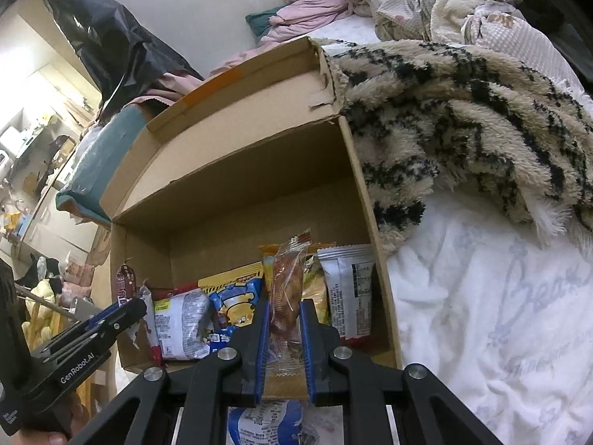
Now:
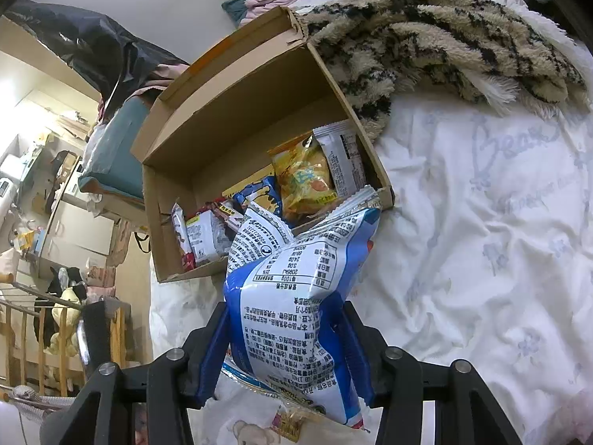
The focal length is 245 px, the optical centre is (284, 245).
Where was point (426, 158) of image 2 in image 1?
[448, 294]
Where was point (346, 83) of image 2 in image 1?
[374, 167]
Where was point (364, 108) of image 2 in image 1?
[390, 211]
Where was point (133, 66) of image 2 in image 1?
[138, 70]
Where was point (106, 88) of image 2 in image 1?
[108, 87]
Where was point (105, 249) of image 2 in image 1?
[88, 245]
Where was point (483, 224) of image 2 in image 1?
[486, 383]
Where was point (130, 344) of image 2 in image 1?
hidden
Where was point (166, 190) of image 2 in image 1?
[137, 255]
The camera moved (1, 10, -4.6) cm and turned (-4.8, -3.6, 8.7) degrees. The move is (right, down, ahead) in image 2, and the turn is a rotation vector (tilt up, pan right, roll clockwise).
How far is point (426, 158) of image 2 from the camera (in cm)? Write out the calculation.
Match in image 1: (448, 294)
Lens distortion: too large to triangulate
Depth ~ 22.0 cm
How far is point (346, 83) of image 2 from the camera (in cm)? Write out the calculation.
Match in image 1: (374, 167)
Lens distortion: too large to triangulate
Depth ~ 25.9 cm
